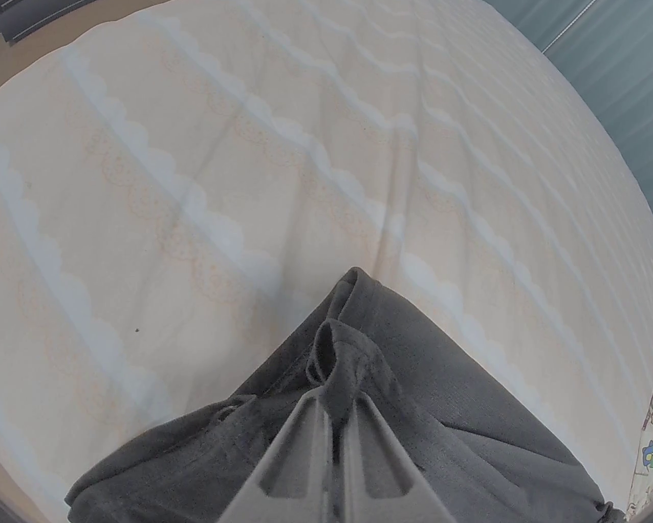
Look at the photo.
Quick one: depth of the surface at 524,161? Roughly is fine.
10 in
Tell me how far into the scene the surface at 199,133 sits, measured from the camera. Roughly is fine.
6 in
Can you tell how far the surface at 251,26 is from the camera? Roughly is fine.
7 in
Of the surface at 562,334 and the surface at 234,231, which one is farther from the camera?
the surface at 562,334
what depth is the surface at 452,332 at
Roughly is fine.
6 in
